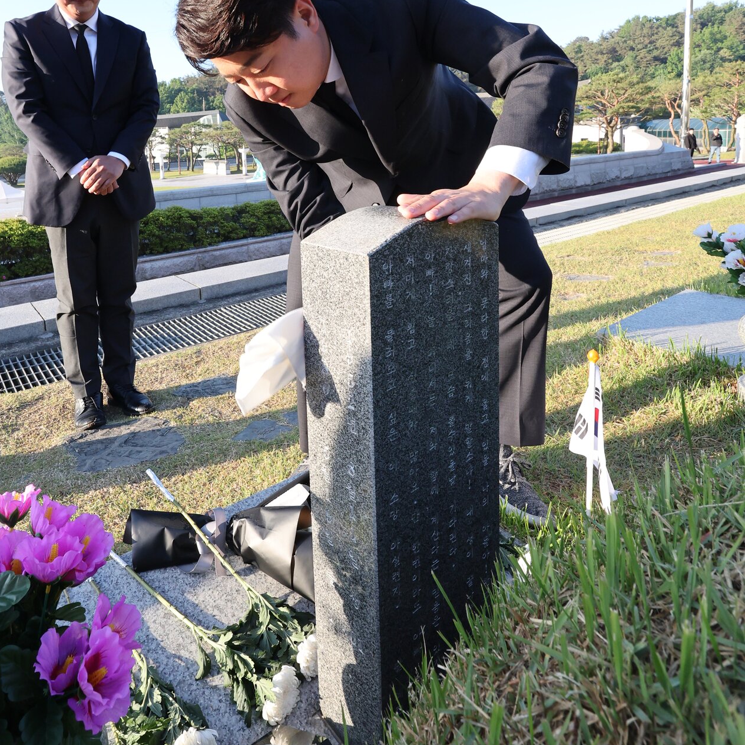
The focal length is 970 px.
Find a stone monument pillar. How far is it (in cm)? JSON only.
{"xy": [396, 446], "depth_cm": 147.2}
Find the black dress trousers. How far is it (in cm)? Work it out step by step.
Pixel: (512, 327)
Opposite edges: (287, 303), (546, 334)
Size in pixels = √((546 - 287)² + (334 - 303)²) = 261 px
Actual size ≈ 58.2 cm
Depth = focal length × actual size / size in pixels = 970 × 58.2 / 261 = 216.3 cm
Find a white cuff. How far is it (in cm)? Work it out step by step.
Pixel: (513, 165)
Opposite edges: (483, 156), (540, 171)
Size in pixels = √((540 - 483)² + (171 - 156)²) = 59 px
Actual size ≈ 9.9 cm
Depth = focal length × actual size / size in pixels = 970 × 9.9 / 59 = 162.8 cm
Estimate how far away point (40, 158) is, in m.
3.004
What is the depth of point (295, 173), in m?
2.161
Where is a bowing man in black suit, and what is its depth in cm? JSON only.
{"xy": [392, 124], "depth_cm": 181.9}
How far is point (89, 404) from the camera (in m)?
3.080
